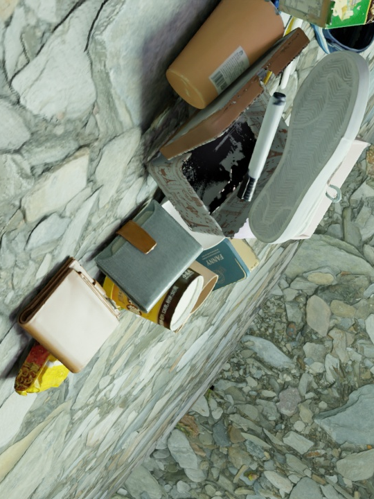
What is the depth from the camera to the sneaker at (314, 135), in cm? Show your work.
Opposite edges: (351, 52), (274, 243)
Physical size across the line of sight ≈ 24.6 cm
Size in pixels = √((351 - 274)² + (243 - 52)²) = 206 px
Focal length ≈ 640 px
Distance from the camera = focal length · physical size / size in pixels = 640 · 24.6 / 206 = 76.4 cm
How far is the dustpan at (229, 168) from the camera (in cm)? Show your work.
Opposite edges: (181, 170), (342, 183)
Physical size across the line of sight ≈ 26.2 cm
Size in pixels = √((342 - 181)² + (183 - 170)²) = 162 px
Distance from the camera = focal length · physical size / size in pixels = 640 · 26.2 / 162 = 103.5 cm
